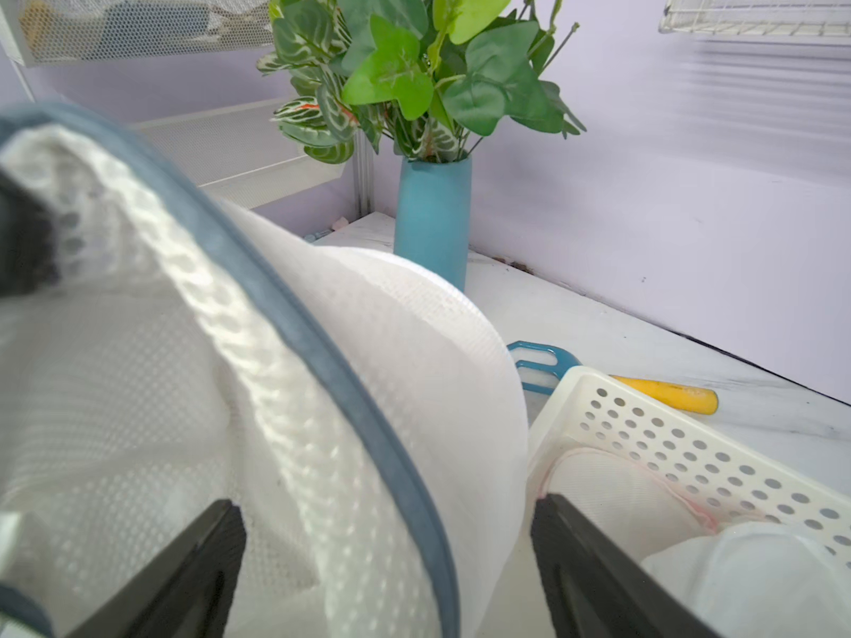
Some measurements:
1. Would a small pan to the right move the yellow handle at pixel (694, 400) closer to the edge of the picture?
No
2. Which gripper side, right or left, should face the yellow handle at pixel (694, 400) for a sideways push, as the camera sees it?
Right
